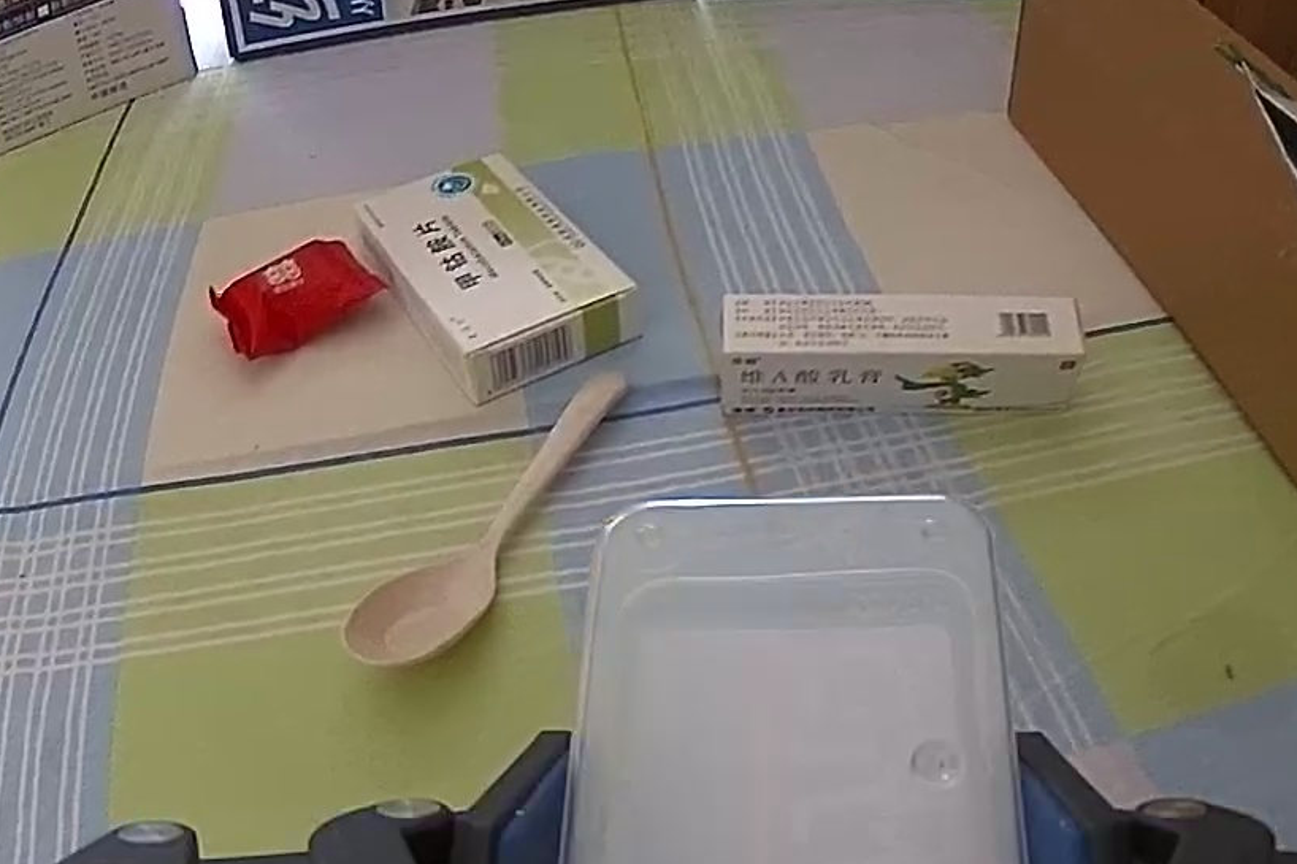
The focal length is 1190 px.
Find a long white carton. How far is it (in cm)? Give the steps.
Pixel: (902, 357)
Edges: (719, 354), (1083, 354)
Apparent span = 1083 − 719 = 364 px
Actual span ≈ 12.4 cm
Distance = focal length × actual span ÷ apparent span = 1190 × 12.4 ÷ 364 = 40.5 cm
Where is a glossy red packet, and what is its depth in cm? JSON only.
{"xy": [297, 294], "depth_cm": 42.3}
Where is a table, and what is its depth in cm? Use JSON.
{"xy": [75, 571], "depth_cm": 34.9}
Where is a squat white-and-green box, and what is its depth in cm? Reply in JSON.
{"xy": [498, 278], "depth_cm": 42.7}
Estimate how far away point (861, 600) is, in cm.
14.4
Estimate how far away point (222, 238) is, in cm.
48.3
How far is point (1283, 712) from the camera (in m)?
0.33
